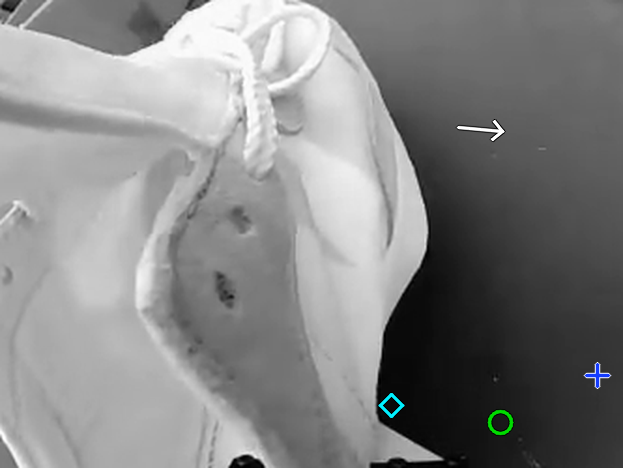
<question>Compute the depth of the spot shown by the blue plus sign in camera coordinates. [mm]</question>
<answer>134 millimeters</answer>
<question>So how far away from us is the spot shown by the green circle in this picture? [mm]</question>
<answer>146 millimeters</answer>
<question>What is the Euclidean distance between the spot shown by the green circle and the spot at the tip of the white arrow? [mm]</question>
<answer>150 millimeters</answer>
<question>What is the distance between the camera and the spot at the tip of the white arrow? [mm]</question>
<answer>193 millimeters</answer>
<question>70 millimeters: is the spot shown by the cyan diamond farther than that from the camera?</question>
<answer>Yes</answer>
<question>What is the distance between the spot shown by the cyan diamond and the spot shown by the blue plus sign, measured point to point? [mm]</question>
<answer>99 millimeters</answer>
